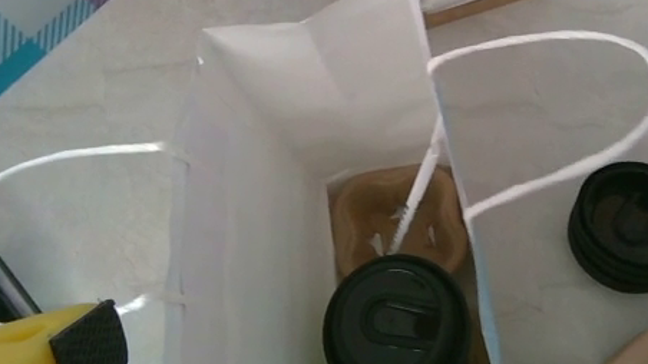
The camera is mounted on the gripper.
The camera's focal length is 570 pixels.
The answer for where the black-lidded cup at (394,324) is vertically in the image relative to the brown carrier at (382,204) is down.
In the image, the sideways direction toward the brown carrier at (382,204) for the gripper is left.
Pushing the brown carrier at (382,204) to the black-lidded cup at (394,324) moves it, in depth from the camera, closer
